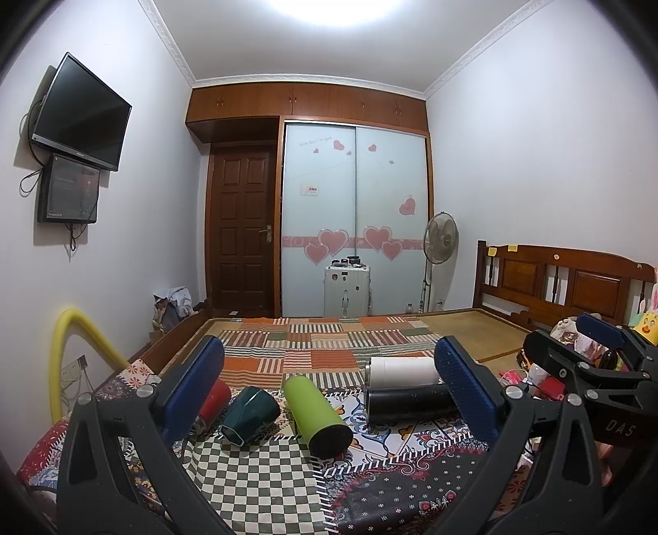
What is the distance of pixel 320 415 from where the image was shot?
310 mm

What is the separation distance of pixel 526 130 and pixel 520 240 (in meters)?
0.72

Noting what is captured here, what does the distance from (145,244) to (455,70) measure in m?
3.04

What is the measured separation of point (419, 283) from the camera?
246.4cm

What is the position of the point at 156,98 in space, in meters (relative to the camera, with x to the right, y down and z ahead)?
(-1.366, -1.314, 1.311)

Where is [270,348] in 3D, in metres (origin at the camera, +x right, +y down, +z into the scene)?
(-0.267, 0.379, 1.087)

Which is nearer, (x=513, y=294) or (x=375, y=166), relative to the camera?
(x=513, y=294)

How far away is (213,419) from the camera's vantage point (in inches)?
12.41

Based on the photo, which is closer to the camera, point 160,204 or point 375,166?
point 160,204

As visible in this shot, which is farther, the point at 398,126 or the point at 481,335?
the point at 398,126

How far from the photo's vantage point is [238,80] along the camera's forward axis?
1956mm

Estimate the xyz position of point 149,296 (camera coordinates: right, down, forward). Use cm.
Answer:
(-139.8, 24.7, 158.6)

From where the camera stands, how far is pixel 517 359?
0.82 m

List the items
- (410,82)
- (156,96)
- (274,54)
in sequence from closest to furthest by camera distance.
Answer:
(156,96), (274,54), (410,82)

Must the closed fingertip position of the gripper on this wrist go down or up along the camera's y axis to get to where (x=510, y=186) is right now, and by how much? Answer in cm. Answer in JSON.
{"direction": "up", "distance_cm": 56.2}

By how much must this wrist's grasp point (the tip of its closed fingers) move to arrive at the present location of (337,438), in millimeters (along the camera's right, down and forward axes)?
(12, 198, 153)

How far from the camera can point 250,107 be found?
80.66 inches

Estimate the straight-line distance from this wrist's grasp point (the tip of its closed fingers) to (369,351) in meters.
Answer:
1.02

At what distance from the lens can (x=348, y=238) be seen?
7.710 ft

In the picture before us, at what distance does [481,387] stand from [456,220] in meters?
2.26

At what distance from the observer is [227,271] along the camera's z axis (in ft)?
9.27

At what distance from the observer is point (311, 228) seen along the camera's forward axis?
2306 millimetres

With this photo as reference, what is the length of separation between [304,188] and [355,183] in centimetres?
48.4

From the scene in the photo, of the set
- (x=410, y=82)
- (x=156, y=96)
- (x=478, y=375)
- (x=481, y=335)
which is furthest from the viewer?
(x=410, y=82)

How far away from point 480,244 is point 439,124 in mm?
1338

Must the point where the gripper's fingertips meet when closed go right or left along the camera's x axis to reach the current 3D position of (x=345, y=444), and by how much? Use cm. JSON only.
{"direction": "right", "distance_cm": 2.3}

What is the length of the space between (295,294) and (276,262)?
0.35 m
